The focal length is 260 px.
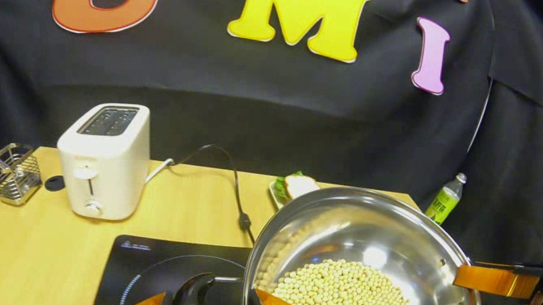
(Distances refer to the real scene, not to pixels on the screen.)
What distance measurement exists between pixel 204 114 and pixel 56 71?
0.393m

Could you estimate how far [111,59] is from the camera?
0.465m

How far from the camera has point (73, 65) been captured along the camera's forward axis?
1.435 ft

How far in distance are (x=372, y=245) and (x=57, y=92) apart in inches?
27.97

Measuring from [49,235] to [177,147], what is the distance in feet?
1.290

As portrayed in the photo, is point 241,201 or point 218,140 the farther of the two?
point 218,140

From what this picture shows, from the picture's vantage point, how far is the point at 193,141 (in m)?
0.618

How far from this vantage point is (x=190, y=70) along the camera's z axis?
1.757 ft

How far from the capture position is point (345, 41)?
596 mm

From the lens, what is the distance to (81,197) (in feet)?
1.013

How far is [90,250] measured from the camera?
10.96 inches

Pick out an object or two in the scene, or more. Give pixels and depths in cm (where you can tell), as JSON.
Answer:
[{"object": "small wire basket", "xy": [14, 172]}, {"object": "tabletop", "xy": [27, 277], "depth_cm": 18.6}, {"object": "white toaster", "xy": [104, 159], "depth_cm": 29.8}, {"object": "black induction cooktop", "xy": [157, 265], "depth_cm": 26.3}]

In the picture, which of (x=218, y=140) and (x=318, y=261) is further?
(x=218, y=140)

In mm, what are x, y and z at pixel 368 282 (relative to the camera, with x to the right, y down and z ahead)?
(111, 148, 228)

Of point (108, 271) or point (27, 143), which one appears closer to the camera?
point (108, 271)

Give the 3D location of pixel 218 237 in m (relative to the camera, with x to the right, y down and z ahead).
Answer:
(-0.084, 0.160, 0.400)

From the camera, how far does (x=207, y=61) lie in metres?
0.536

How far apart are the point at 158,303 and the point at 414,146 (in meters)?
0.887
